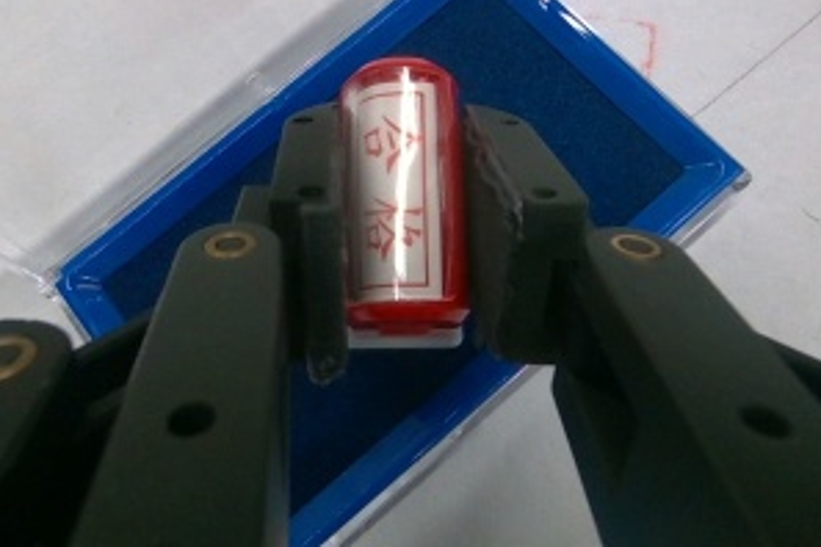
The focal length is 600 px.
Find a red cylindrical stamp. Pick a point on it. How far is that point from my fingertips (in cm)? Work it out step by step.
Where the fingertips would meet: at (386, 189), depth ≈ 10.8 cm
Red cylindrical stamp: at (396, 100), depth ≈ 10.5 cm
Ahead = object depth − fingertip depth = 10.5 − 10.8 = -0.3 cm
Right of the fingertips ≈ 0.2 cm
Down from the fingertips ≈ -1.5 cm
Distance = √(ahead² + right² + down²) = √((-0.3)² + 0.2² + (-1.5)²) = 1.5 cm
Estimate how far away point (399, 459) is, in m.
0.121
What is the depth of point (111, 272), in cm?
13.7
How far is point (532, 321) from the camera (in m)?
0.087
